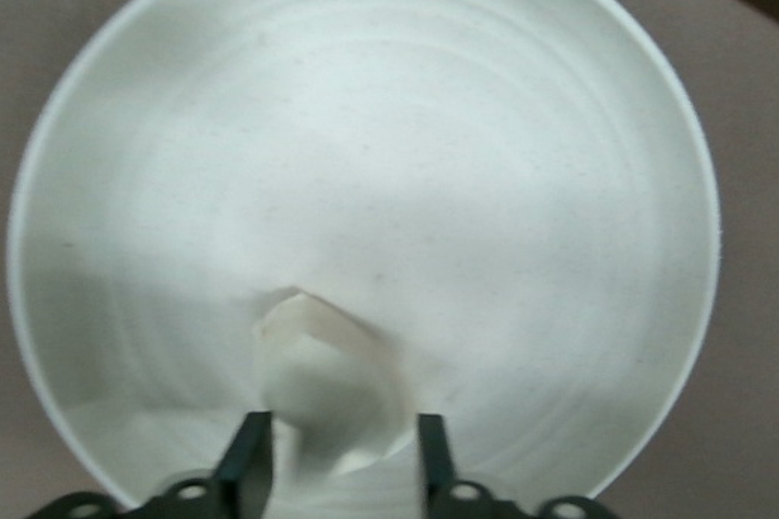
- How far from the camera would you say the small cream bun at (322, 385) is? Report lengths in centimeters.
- 17.0 cm.
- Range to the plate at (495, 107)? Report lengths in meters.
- 0.169 m.
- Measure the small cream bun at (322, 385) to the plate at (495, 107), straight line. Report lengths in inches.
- 3.7 in.
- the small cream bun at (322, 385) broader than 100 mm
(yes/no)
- No.
